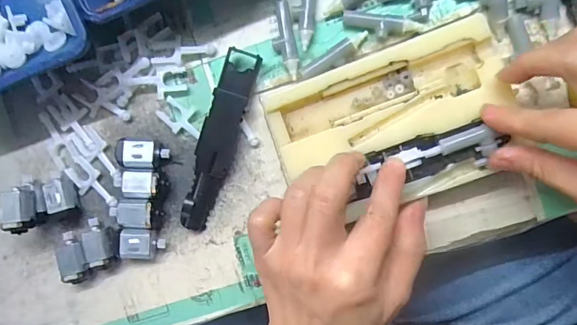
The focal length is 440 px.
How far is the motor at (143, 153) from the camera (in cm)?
28.8
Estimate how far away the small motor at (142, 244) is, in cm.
28.9
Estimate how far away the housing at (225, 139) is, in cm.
28.3
